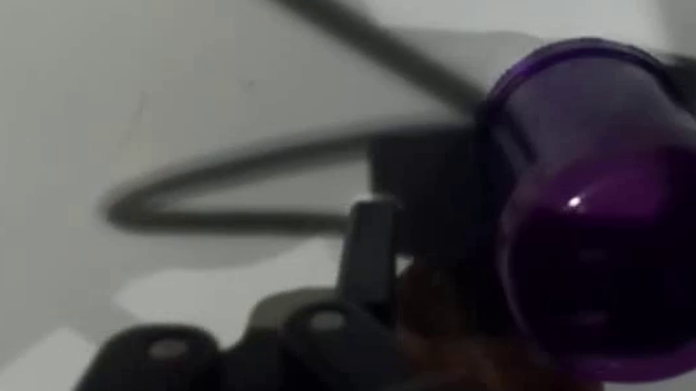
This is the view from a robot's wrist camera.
- farther from lens, the purple cup at pixel (633, 254) or point (431, 211): point (431, 211)
- range point (323, 212) to the purple cup at pixel (633, 254): 8.3 cm
- point (361, 387) or point (374, 194) farther away: point (374, 194)
